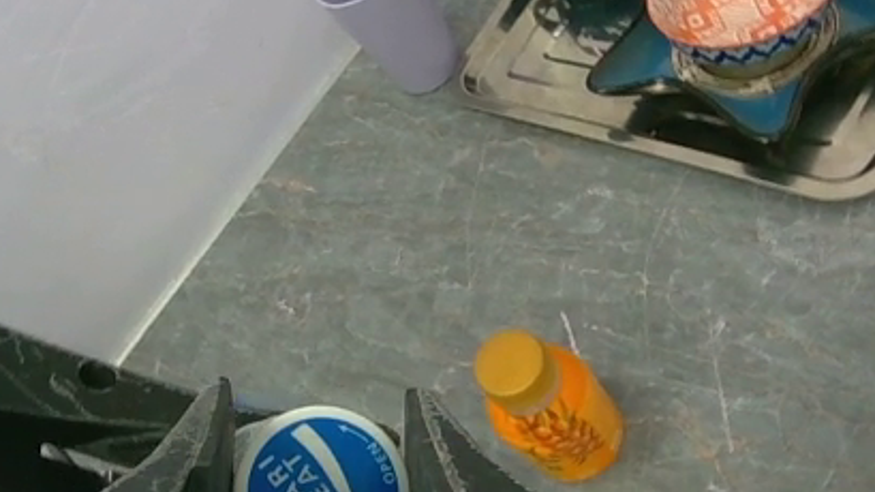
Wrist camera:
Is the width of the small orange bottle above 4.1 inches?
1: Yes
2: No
2: No
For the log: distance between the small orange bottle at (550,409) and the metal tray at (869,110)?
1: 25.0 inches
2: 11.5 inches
2: 11.5 inches
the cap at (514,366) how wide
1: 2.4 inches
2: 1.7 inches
2: 1.7 inches
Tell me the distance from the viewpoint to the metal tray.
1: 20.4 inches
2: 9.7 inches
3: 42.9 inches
1: 20.4 inches
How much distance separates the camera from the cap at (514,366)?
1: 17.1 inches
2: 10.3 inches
1: 17.1 inches
